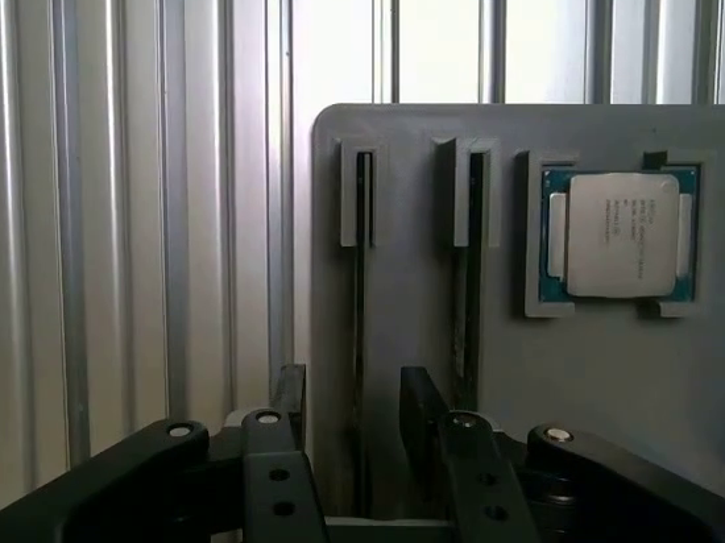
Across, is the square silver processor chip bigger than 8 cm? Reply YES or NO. NO.
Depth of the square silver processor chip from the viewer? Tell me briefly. The estimated depth of the square silver processor chip from the camera is 17.3 cm.
